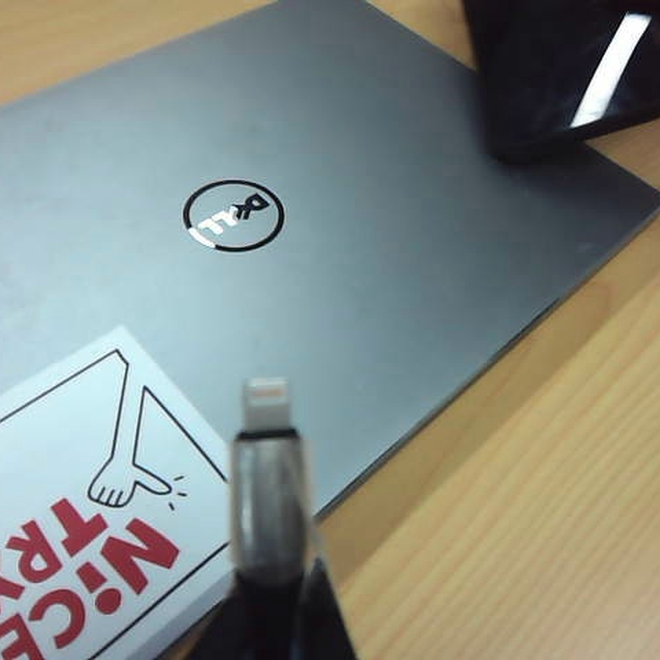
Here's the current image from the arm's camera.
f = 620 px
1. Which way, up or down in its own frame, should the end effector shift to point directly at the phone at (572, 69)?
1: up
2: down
1: up
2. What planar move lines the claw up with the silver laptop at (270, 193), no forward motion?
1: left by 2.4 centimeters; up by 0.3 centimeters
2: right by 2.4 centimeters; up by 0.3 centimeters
1: left by 2.4 centimeters; up by 0.3 centimeters
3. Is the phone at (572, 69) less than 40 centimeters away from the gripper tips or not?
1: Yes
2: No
1: Yes
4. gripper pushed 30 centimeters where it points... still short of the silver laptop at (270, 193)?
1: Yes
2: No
2: No
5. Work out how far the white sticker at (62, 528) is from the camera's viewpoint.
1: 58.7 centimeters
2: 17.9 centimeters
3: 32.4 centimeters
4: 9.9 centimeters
2: 17.9 centimeters
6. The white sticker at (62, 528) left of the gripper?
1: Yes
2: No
1: Yes
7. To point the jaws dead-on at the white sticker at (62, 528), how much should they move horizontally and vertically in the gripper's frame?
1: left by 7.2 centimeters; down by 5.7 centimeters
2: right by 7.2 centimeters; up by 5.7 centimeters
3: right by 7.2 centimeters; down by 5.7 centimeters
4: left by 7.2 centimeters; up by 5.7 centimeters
1: left by 7.2 centimeters; down by 5.7 centimeters
